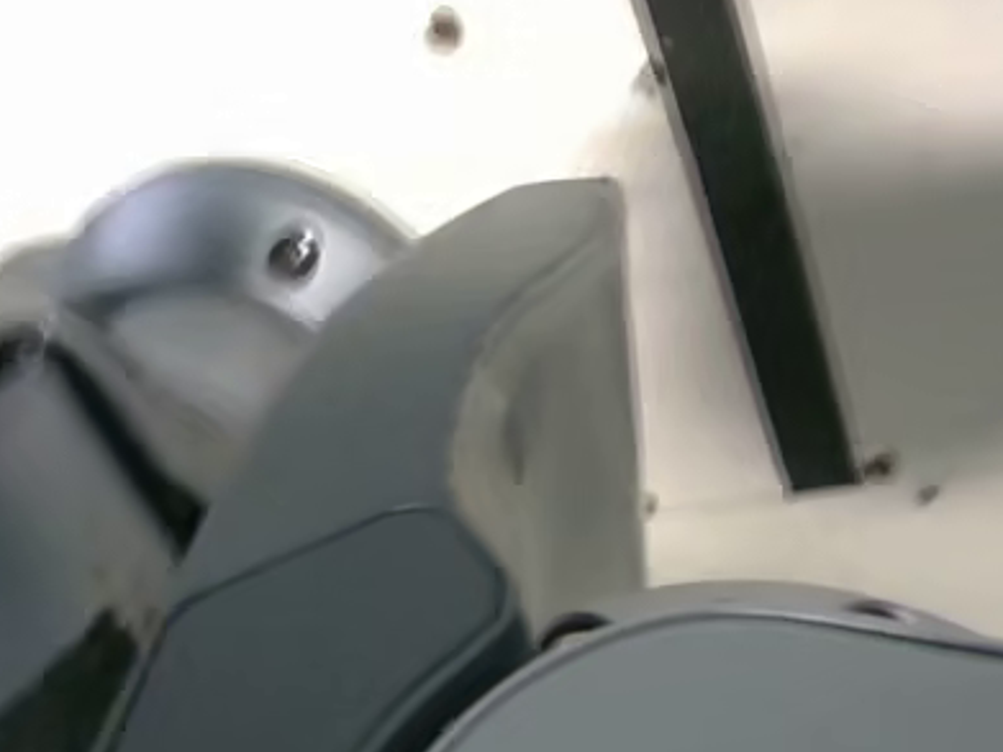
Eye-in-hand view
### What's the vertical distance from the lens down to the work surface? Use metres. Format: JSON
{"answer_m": 0.20}

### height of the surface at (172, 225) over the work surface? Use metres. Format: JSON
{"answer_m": 0.02}

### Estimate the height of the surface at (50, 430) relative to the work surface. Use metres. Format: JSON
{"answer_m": 0.09}

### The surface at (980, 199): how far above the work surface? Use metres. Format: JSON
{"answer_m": 0.00}

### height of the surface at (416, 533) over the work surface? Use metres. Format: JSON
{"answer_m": 0.15}

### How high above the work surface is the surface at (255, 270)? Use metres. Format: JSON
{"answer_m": 0.02}

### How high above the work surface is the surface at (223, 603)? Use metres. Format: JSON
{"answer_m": 0.16}

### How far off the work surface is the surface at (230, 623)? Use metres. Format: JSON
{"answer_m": 0.16}

